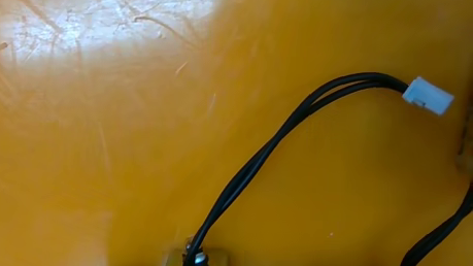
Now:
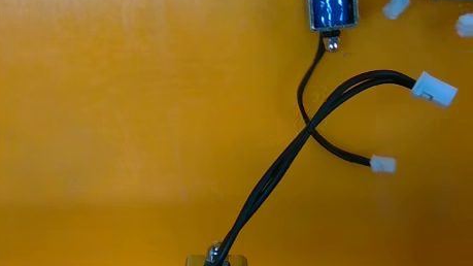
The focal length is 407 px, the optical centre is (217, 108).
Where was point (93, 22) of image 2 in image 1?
[169, 174]
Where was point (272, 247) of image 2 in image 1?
out of view
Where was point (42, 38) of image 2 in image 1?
[90, 199]
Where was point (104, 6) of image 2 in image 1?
[187, 151]
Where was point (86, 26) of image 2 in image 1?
[157, 180]
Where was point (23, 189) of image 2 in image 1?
out of view
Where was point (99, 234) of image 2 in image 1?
out of view
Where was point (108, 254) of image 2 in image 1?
out of view
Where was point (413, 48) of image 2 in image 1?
out of view
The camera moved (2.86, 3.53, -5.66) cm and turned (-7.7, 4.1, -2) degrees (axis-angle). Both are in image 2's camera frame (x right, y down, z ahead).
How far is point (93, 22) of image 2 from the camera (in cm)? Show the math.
In image 1: (169, 174)
Lens distortion: small
Corrected for the turn = (169, 174) rotated by (7.7, -4.1, 2) degrees = (139, 117)
Shift in y = 117 - 22 = 95 px
Pixels from centre = 117 - 108 = 9 px
Depth = (focal length * move down - pixels from centre * move ahead) / shift = (407 * 3.53 - 9 * (-5.66)) / 95 = (1436.71 - (-50.94)) / 95 = 1487.65 / 95 = 15.7 cm
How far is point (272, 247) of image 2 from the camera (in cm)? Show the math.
In image 1: out of view, so can't triangulate
Estimated depth ~ 18.6 cm
